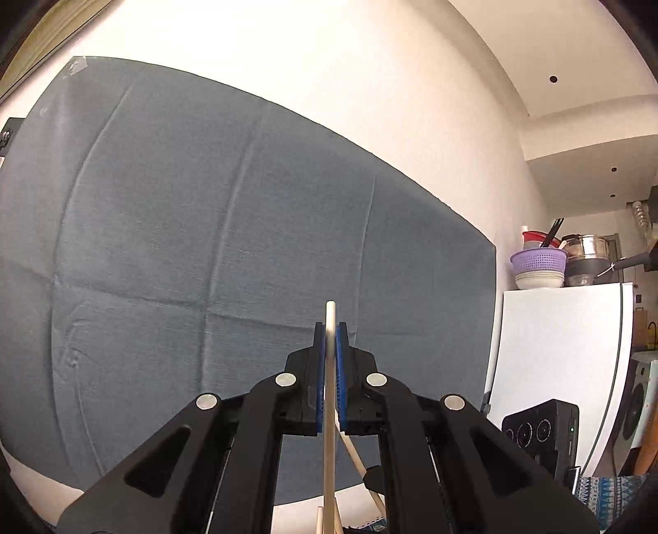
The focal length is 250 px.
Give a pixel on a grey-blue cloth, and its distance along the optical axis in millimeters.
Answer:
(247, 255), 281 millimeters

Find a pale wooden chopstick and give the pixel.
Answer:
[330, 411]

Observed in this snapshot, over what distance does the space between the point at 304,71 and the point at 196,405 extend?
19.05 inches

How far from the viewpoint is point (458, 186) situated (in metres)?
0.588

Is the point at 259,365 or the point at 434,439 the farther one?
the point at 259,365

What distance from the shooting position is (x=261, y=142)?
0.982 ft

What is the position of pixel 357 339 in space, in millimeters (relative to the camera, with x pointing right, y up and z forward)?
(43, -105, 359)

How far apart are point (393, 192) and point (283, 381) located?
41.5cm

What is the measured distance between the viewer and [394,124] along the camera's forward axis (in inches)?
18.07

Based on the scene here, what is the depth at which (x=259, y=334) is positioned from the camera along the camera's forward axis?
10.96 inches

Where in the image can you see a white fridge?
[564, 370]

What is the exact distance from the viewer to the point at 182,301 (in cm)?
23.3

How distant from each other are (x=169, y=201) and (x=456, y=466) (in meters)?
0.308

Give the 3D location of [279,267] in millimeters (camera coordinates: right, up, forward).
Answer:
(-59, 1, 302)

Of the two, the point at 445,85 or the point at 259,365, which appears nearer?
the point at 259,365

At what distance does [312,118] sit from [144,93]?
0.260m

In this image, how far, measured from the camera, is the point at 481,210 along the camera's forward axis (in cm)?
66.9

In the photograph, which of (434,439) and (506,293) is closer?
(434,439)

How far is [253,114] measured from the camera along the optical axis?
0.964ft

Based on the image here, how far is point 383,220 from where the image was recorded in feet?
1.343
